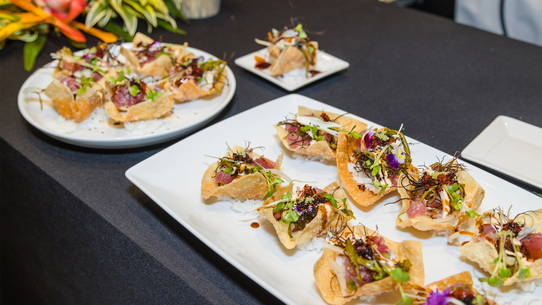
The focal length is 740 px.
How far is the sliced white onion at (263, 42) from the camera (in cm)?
103.6
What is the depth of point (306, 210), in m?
0.766
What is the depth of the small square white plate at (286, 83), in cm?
102.9
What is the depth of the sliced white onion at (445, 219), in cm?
76.3
